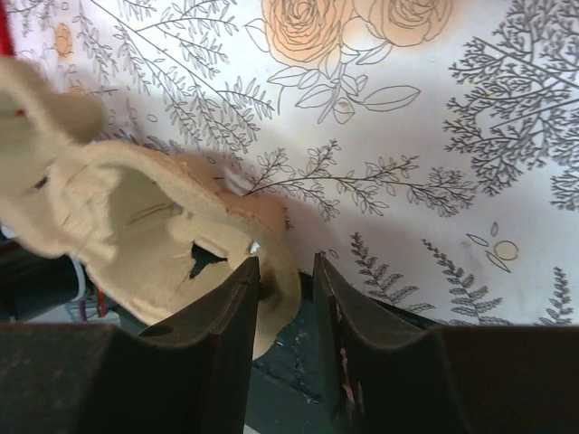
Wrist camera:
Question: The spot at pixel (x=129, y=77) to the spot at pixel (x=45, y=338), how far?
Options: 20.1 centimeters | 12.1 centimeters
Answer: 20.1 centimeters

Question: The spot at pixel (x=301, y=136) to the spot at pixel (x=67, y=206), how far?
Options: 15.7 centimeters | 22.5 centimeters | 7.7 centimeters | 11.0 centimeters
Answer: 11.0 centimeters

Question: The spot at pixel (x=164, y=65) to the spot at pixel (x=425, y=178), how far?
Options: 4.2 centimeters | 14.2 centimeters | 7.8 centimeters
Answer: 14.2 centimeters

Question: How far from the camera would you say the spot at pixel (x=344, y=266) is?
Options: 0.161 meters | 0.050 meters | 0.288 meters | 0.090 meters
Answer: 0.161 meters

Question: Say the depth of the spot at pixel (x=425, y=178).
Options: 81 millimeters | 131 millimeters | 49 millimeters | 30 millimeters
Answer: 131 millimeters

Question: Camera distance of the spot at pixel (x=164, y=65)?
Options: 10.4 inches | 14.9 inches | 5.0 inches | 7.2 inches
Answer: 7.2 inches

